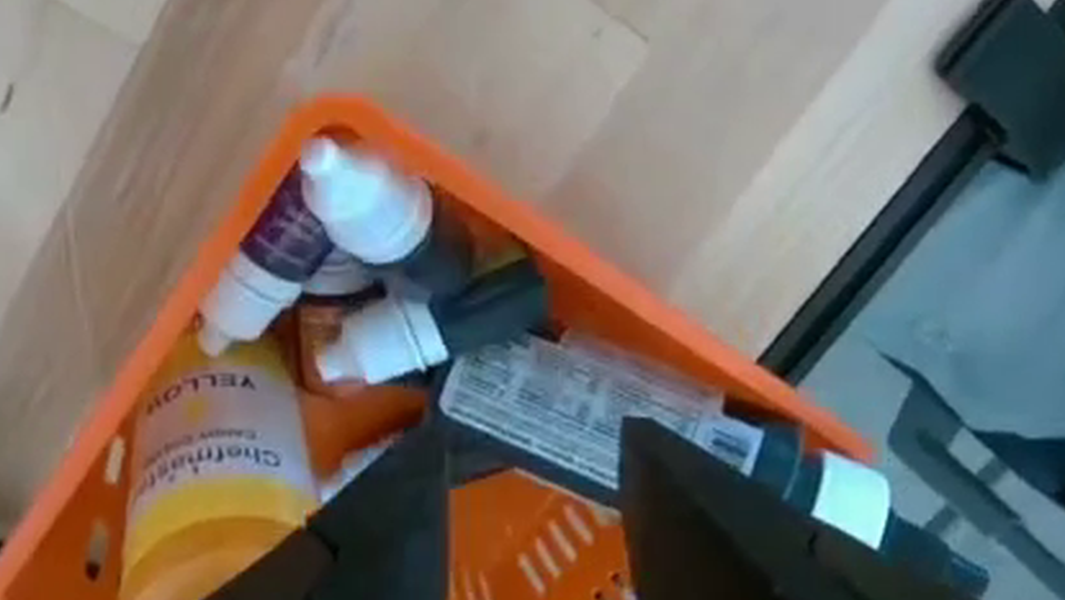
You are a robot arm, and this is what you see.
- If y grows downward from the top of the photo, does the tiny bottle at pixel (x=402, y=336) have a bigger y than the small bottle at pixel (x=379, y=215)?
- yes
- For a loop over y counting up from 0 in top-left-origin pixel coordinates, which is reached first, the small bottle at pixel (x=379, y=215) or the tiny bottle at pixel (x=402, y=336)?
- the small bottle
